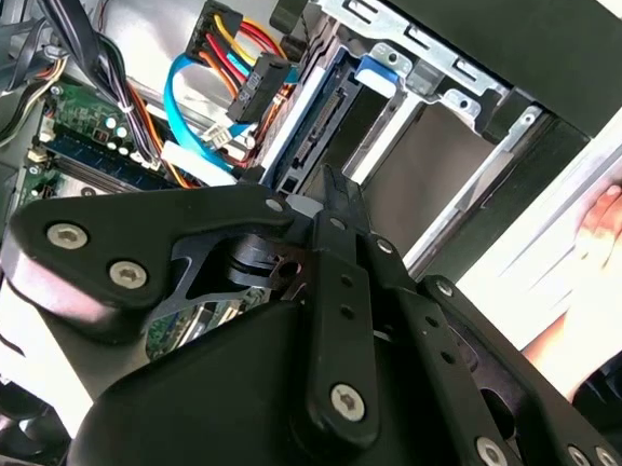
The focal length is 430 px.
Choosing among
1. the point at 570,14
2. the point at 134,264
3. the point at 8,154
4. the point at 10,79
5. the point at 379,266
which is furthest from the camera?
the point at 8,154

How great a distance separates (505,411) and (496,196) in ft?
0.34

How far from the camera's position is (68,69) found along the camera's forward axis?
11.85 inches

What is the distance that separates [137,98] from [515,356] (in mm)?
247

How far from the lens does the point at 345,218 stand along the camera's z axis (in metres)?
0.13

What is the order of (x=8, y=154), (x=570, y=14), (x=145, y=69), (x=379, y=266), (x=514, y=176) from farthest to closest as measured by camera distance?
(x=8, y=154) > (x=145, y=69) > (x=514, y=176) > (x=570, y=14) > (x=379, y=266)

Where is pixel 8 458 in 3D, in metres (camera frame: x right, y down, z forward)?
(-0.215, 0.160, 0.300)

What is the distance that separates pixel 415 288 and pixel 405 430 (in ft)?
0.15

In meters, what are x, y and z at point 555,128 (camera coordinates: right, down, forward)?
(0.095, -0.040, 0.165)

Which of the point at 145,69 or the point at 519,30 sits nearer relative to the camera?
the point at 519,30

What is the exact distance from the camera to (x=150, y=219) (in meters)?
0.09

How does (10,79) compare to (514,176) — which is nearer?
(514,176)

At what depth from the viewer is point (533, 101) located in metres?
0.16

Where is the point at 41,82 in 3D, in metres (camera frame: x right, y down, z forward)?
(-0.187, -0.105, 0.289)

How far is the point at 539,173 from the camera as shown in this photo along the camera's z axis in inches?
6.83

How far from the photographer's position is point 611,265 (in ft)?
1.20

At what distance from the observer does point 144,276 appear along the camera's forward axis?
7.2cm

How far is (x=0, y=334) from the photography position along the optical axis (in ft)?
0.26

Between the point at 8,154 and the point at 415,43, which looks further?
the point at 8,154

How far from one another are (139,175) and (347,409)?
30.1 cm

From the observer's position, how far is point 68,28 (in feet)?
0.62

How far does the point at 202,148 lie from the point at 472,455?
12.0cm
